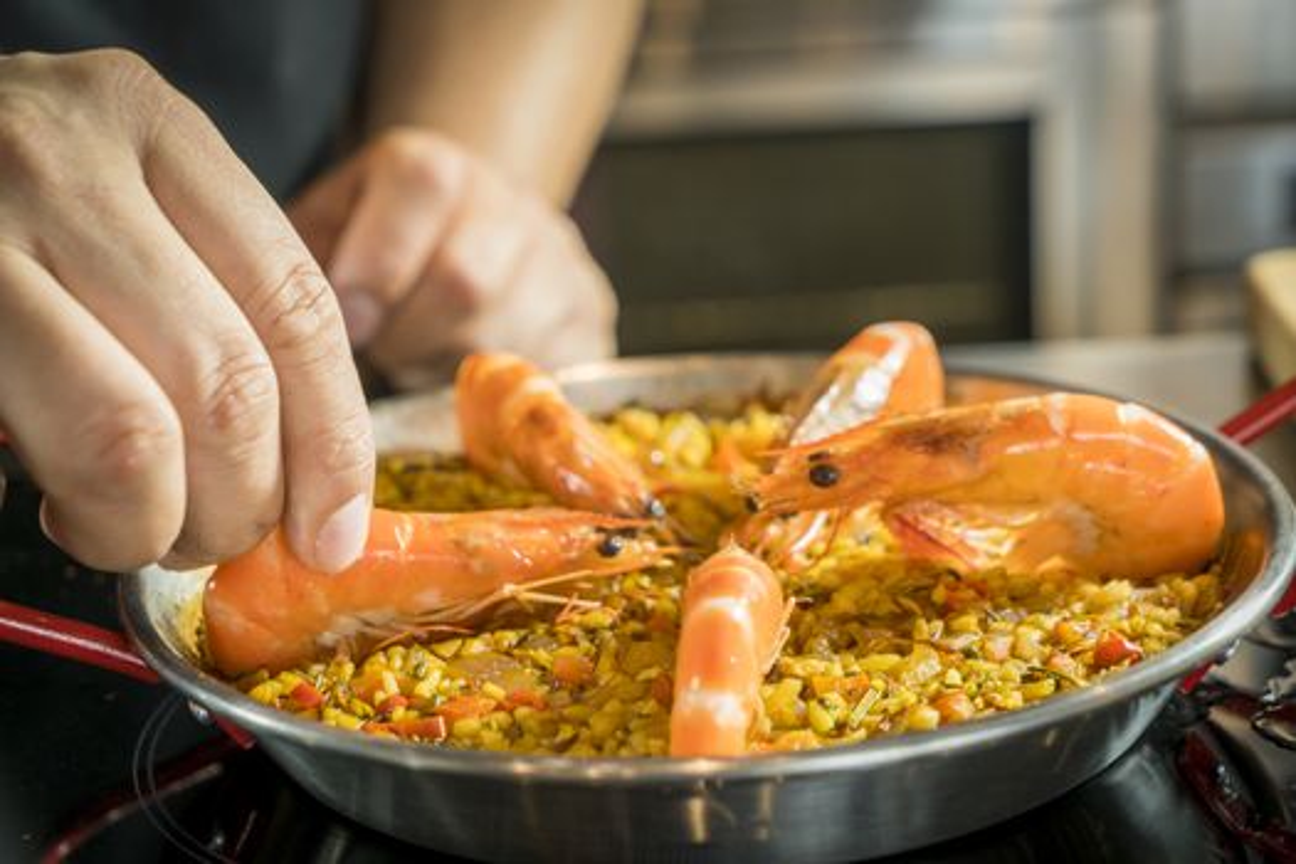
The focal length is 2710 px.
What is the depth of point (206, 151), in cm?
57.6
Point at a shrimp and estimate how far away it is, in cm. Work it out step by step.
Pixel: (1025, 482)
Edges: (778, 462), (1223, 502)
Span in pixels = √((1223 - 778)² + (502 - 462)²) = 447 px
Real span ≈ 11.0 cm
Depth = focal length · real span / span in pixels = 2710 · 11.0 / 447 = 66.7 cm
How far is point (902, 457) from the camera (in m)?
0.67
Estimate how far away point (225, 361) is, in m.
0.56
